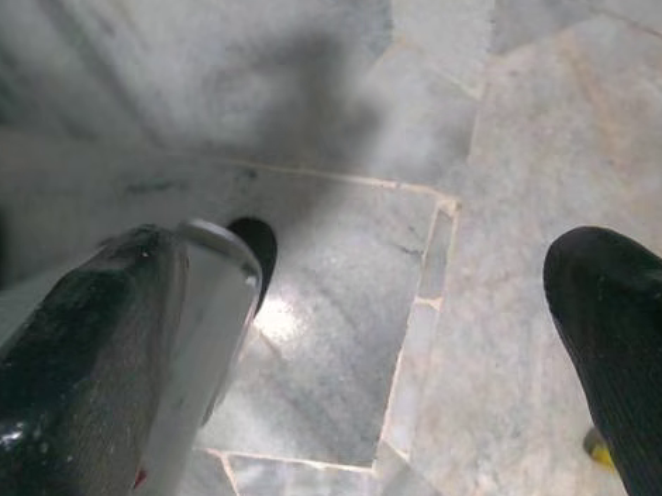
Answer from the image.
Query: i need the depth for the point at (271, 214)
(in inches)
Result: 25.2
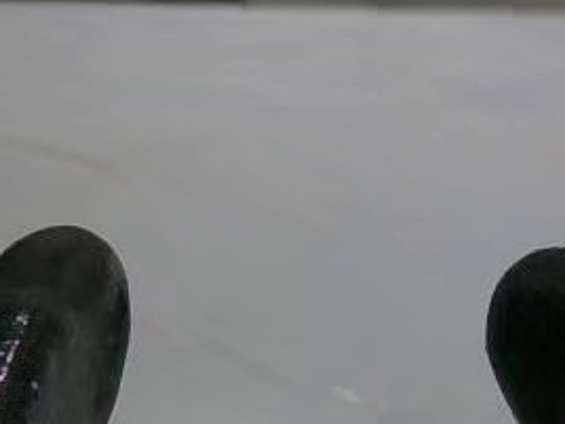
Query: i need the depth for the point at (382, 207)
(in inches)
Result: 16.2
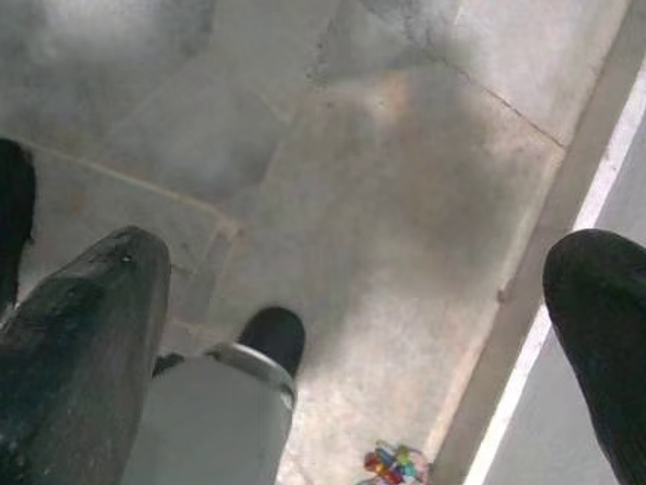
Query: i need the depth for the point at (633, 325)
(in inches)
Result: 3.1
